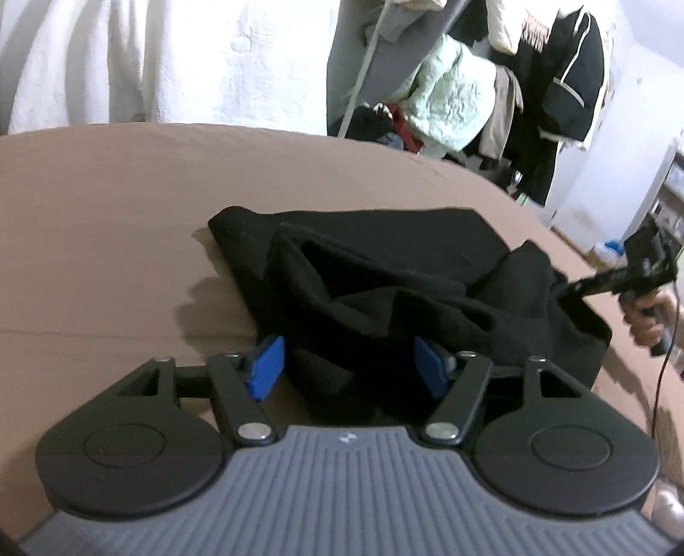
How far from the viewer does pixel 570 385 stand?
0.07 metres

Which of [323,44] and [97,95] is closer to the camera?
[97,95]

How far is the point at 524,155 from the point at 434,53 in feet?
2.74

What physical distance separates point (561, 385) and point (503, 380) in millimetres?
19

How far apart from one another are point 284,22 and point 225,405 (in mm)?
762

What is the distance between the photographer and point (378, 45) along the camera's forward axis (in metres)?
0.75

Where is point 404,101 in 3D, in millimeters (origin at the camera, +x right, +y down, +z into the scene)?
(208, -592, 1004)

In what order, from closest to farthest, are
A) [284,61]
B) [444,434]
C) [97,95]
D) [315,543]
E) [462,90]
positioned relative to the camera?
[315,543], [444,434], [97,95], [284,61], [462,90]

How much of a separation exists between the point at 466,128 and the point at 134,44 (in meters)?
1.05

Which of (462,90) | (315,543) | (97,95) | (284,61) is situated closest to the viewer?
(315,543)

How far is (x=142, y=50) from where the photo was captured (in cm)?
39.3

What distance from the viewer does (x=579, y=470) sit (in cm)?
4.0

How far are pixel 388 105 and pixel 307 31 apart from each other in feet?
1.52

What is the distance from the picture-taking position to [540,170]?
1.42 m

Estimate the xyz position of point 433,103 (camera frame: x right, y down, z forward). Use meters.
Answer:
(0.311, -0.587, 0.994)

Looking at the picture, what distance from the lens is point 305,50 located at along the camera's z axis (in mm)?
611

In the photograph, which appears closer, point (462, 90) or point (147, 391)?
point (147, 391)

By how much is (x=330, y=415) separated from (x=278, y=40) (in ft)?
2.39

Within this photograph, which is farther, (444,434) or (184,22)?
(184,22)

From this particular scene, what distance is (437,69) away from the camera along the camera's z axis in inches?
34.91

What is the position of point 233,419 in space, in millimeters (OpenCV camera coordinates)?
(-26, 34, 65)

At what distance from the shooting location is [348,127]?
94.9cm

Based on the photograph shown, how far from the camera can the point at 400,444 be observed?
58mm
